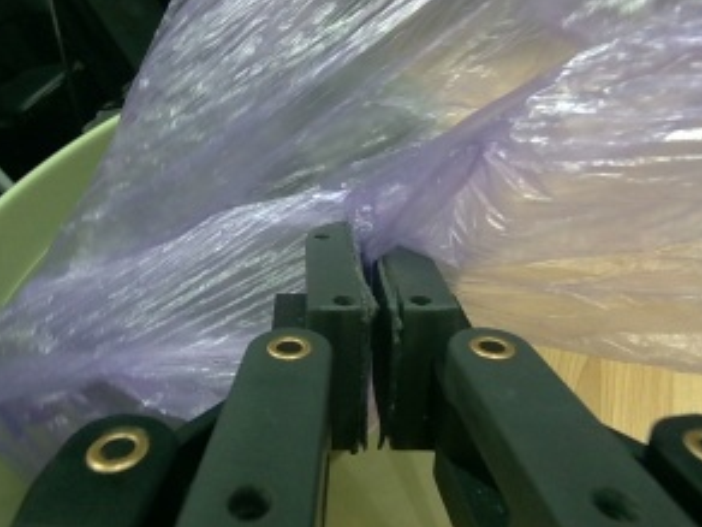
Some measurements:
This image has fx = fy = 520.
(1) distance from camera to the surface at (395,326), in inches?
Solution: 3 in
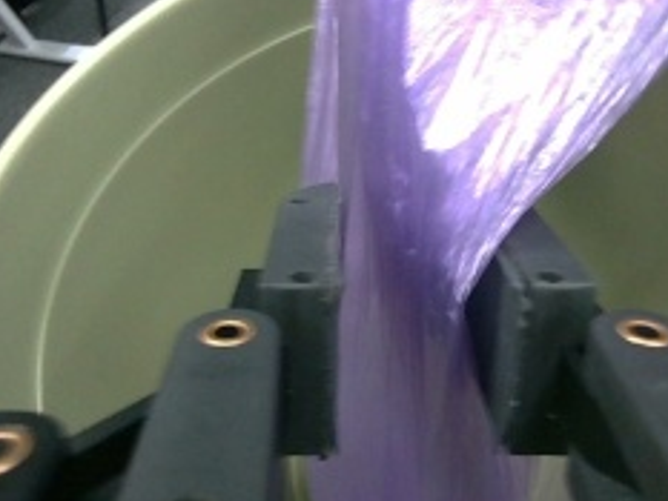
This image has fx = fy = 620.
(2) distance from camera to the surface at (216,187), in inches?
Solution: 9 in
